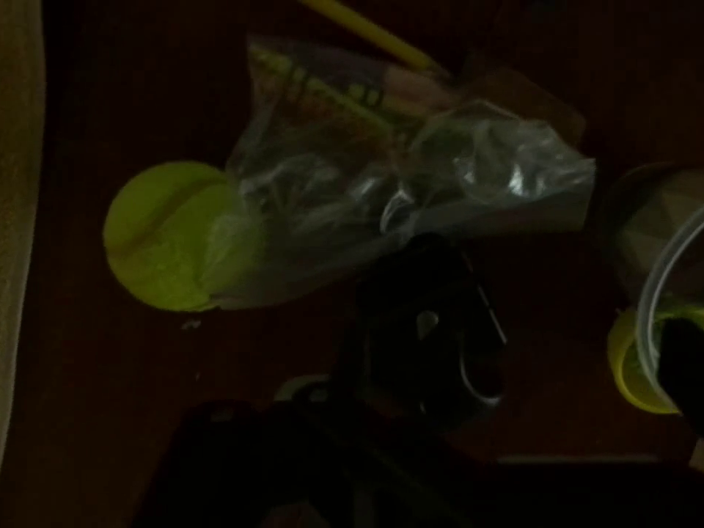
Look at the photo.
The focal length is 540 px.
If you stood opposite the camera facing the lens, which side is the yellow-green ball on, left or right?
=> right
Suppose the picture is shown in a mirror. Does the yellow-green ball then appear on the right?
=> yes
